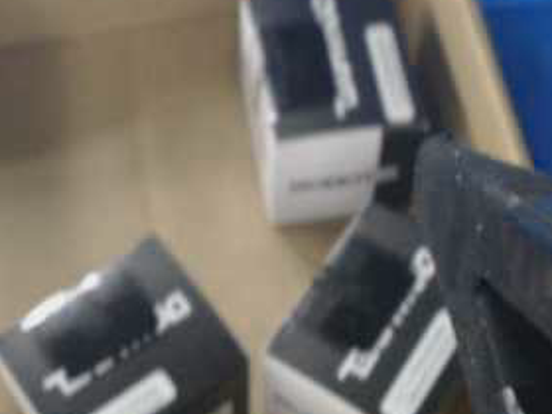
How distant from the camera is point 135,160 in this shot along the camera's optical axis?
17.69 inches

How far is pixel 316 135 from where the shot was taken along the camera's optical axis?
0.395m

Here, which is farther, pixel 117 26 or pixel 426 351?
pixel 117 26

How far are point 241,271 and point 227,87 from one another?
0.074 meters

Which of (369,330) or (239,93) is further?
(239,93)

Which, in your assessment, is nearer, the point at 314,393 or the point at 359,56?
the point at 314,393

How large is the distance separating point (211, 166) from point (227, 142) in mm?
11

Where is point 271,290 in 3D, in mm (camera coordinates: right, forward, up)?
(-2, 426, -28)

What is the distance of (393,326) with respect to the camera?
1.194 ft

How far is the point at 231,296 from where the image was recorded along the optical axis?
42.5 centimetres

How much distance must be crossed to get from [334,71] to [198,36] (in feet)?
0.284

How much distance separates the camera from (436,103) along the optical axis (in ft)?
1.465

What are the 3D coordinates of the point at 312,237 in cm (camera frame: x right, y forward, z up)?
(1.2, 43.6, -1.0)

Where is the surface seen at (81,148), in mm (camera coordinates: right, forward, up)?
(-69, 451, 21)

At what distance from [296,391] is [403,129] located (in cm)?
8.9

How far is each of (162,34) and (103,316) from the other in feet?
0.481

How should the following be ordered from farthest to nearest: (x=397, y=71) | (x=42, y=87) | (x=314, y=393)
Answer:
(x=42, y=87) > (x=397, y=71) > (x=314, y=393)

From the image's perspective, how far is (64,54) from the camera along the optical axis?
0.470 m

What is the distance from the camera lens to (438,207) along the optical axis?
0.481 feet

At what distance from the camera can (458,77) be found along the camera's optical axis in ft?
1.371

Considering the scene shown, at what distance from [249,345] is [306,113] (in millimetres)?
78

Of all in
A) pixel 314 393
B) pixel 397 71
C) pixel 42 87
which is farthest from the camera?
pixel 42 87

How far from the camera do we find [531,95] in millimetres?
464
